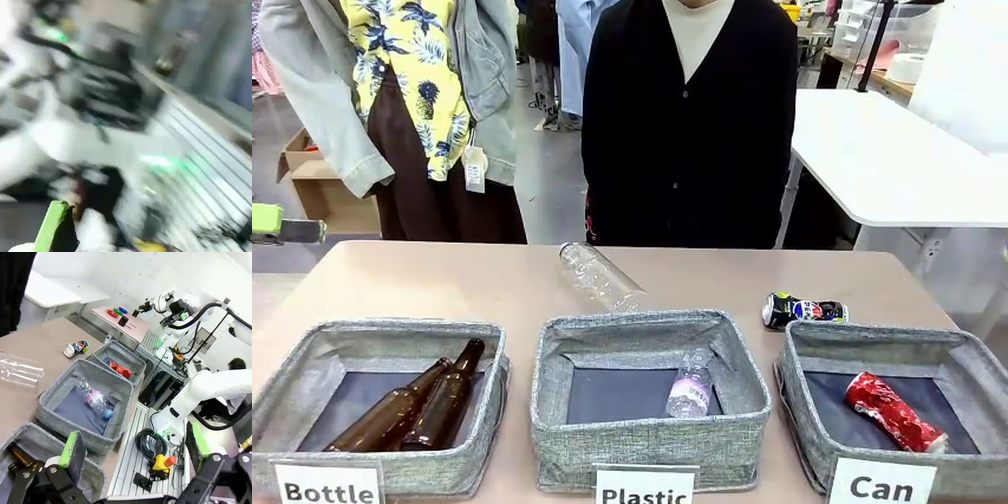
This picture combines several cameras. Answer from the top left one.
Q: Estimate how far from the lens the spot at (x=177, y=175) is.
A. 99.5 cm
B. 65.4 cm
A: A
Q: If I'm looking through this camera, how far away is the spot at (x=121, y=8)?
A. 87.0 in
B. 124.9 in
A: B
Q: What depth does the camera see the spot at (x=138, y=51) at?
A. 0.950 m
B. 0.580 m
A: A
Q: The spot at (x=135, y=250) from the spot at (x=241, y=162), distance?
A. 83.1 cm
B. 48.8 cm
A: B
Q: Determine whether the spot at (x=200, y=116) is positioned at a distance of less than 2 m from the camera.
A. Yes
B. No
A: A
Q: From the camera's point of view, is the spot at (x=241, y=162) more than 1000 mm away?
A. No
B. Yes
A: A
